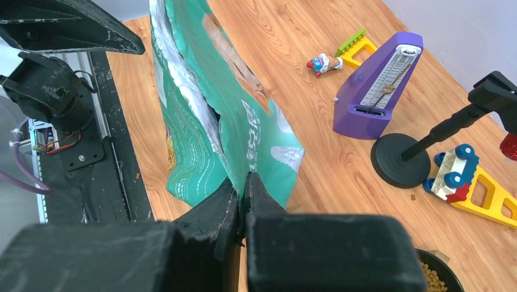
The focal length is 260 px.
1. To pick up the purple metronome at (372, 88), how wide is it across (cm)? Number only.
9.0
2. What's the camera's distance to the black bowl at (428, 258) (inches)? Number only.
15.2
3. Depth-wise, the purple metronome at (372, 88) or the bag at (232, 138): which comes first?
bag
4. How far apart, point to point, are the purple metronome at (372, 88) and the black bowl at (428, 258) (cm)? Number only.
27.4
